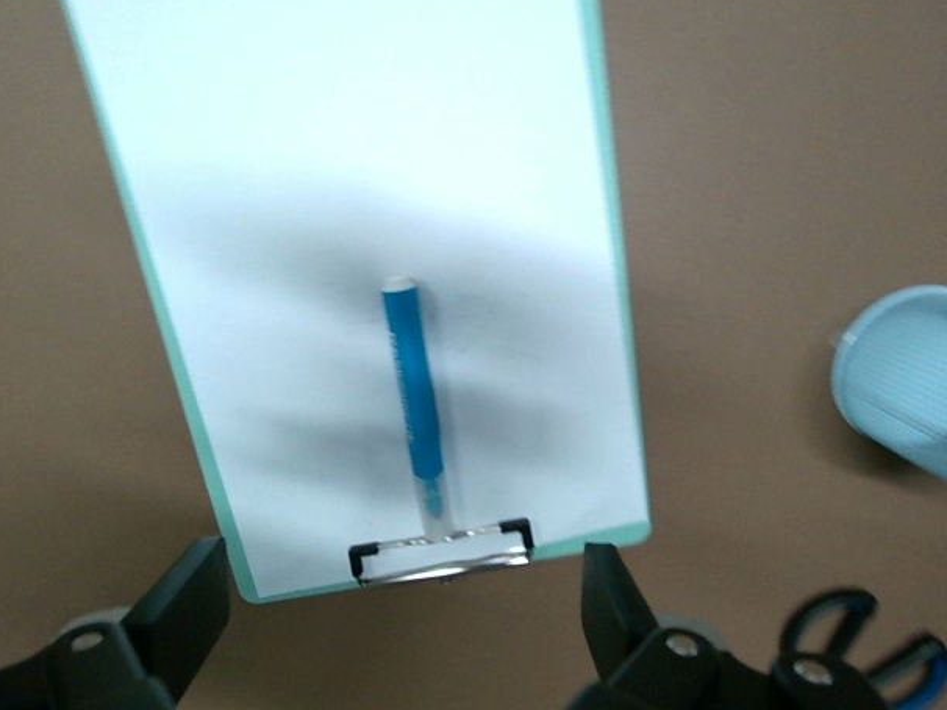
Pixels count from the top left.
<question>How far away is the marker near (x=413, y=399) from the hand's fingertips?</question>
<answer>The marker near (x=413, y=399) is located 126mm from the end effector's fingertips.</answer>
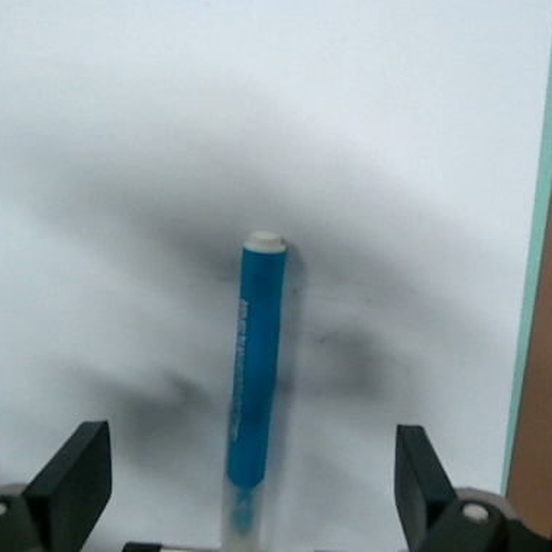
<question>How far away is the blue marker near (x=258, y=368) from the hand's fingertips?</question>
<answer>The blue marker near (x=258, y=368) is located 47mm from the end effector's fingertips.</answer>
